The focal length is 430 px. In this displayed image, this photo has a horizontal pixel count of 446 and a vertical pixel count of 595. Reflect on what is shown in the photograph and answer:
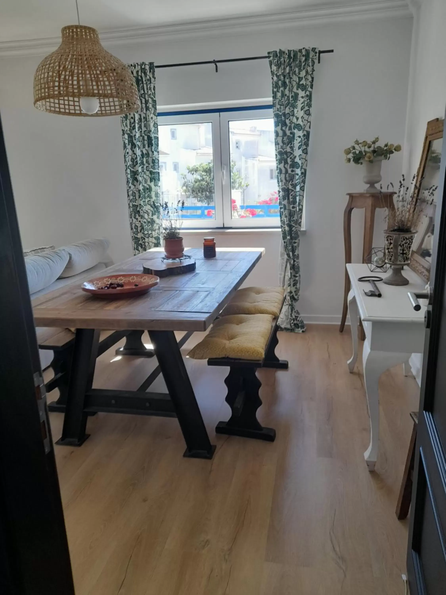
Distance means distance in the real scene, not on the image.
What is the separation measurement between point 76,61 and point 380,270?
6.21ft

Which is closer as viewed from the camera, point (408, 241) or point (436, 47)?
point (408, 241)

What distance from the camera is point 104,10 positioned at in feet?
10.7

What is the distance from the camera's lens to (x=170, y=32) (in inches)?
143

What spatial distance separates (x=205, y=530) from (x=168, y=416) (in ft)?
1.96

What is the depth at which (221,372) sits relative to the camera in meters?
3.03

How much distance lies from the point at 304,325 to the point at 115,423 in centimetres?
201

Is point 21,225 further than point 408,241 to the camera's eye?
Yes

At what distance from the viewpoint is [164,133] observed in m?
4.07

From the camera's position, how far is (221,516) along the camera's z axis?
170 cm

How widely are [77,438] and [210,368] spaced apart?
115cm

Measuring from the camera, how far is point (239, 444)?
7.06ft

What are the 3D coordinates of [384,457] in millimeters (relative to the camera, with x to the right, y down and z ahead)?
(761, 756, 2016)

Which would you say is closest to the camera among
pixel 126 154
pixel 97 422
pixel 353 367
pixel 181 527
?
pixel 181 527

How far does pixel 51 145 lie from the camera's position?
4.15 meters

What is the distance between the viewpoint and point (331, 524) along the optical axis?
1.63m

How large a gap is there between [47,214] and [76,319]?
293 cm

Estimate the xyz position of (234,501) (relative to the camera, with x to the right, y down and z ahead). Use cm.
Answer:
(5, 85, 177)

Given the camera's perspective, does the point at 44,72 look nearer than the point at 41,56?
Yes

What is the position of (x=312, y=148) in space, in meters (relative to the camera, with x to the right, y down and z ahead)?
(0.76, -1.27, 3.65)

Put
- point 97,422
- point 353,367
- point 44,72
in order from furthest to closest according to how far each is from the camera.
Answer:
point 353,367, point 97,422, point 44,72

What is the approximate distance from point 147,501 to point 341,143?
3095mm

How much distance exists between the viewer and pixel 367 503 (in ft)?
5.67
